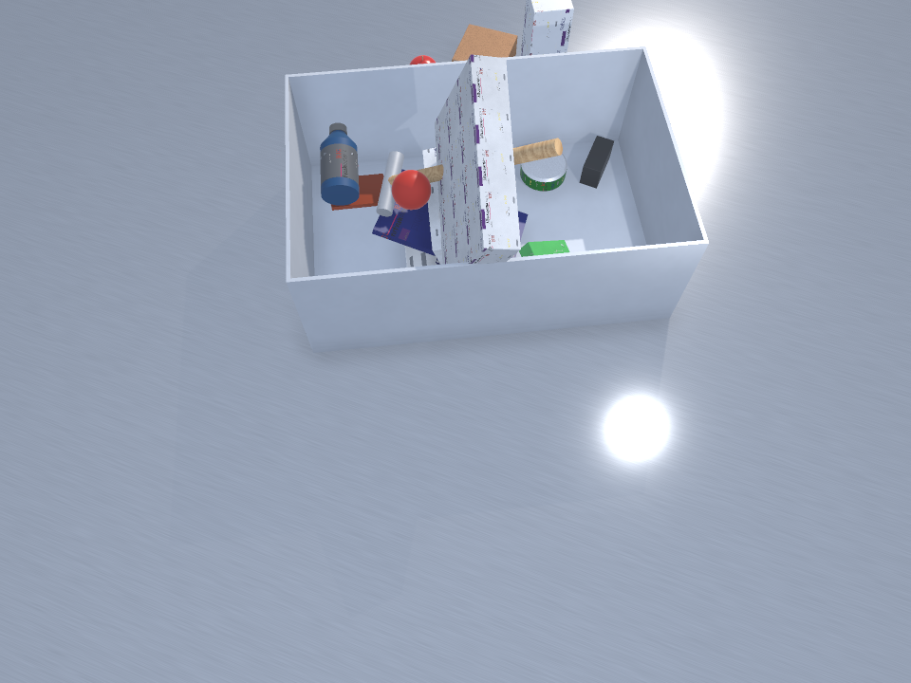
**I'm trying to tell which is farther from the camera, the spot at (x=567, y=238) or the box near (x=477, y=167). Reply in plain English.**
For the spot at (x=567, y=238) versus the box near (x=477, y=167), the deeper object is the spot at (x=567, y=238).

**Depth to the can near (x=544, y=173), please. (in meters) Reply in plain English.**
The can near (x=544, y=173) appears at a camera distance of 1.35 metres.

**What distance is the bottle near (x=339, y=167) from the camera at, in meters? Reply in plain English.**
The depth of the bottle near (x=339, y=167) is 1.20 metres.

